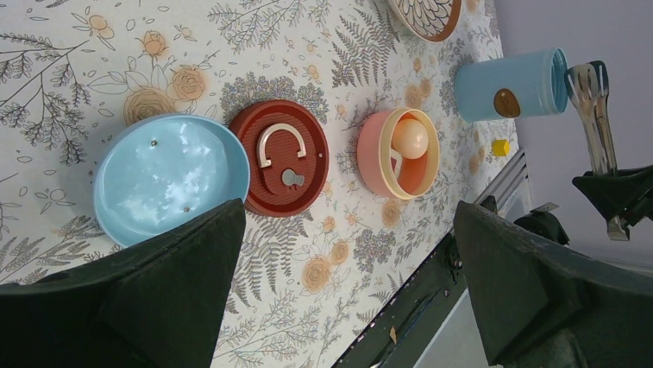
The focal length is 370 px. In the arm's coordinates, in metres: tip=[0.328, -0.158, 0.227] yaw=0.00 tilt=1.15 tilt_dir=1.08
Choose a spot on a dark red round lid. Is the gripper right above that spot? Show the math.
Dark red round lid: pixel (276, 128)
Where the gripper would land: (163, 199)
Gap right in the picture ~ 0.097 m
Gap up in the picture ~ 0.066 m
Picture right, in the arm's axes = (cos(yaw), sin(yaw)) = (cos(0.00), sin(0.00)) = (1.000, 0.000)
Picture up, in the arm's axes = (-sin(yaw), cos(yaw)) = (0.000, 1.000)
Move = gap right * picture right + gap up * picture up = 0.097 * (1.000, 0.000) + 0.066 * (0.000, 1.000) = (0.097, 0.066) m
Target = tip + move = (0.328, -0.158) + (0.097, 0.066) = (0.425, -0.092) m
Length of the move = sqrt(0.097**2 + 0.066**2) = 0.117 m
Lined up (within 0.02 m)? 0.117 >= 0.02, so no
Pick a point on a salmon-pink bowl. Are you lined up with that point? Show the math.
Salmon-pink bowl: pixel (379, 174)
Where the gripper would land: (163, 199)
Gap right in the picture ~ 0.227 m
Gap up in the picture ~ 0.025 m
Picture right, in the arm's axes = (cos(yaw), sin(yaw)) = (cos(0.00), sin(0.00)) = (1.000, 0.000)
Picture up, in the arm's axes = (-sin(yaw), cos(yaw)) = (0.000, 1.000)
Move = gap right * picture right + gap up * picture up = 0.227 * (1.000, 0.000) + 0.025 * (0.000, 1.000) = (0.227, 0.025) m
Target = tip + move = (0.328, -0.158) + (0.227, 0.025) = (0.555, -0.133) m
Length of the move = sqrt(0.227**2 + 0.025**2) = 0.228 m
Lined up (within 0.02 m)? 0.228 >= 0.02, so no
